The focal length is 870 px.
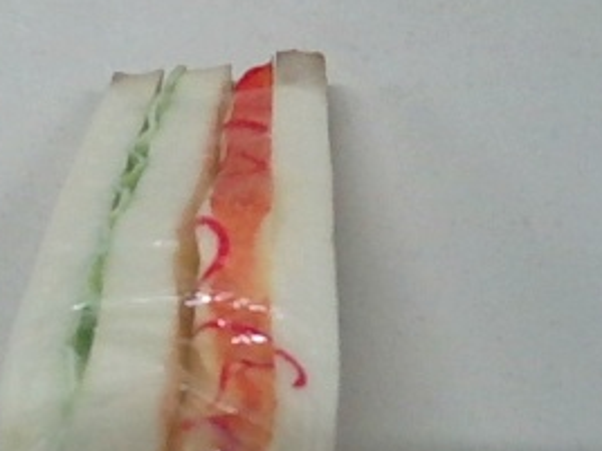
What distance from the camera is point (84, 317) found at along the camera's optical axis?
0.126 m

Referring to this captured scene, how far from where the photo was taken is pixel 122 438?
0.112 meters

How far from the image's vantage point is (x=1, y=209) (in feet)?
0.677

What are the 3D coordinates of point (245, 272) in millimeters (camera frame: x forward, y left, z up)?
(132, 9, -7)

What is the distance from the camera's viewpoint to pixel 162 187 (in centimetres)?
14.6

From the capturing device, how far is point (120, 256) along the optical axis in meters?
0.133

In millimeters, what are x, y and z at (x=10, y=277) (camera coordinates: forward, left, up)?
(205, 70, -12)

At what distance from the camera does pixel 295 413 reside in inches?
4.73

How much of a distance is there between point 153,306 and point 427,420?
0.098 metres

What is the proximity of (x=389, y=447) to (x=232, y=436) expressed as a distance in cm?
9.4

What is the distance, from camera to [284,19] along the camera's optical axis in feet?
0.690

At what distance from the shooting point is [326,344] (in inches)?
5.05

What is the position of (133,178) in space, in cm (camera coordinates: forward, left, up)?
(14.8, 2.9, 0.8)

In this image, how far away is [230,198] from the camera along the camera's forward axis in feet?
0.469
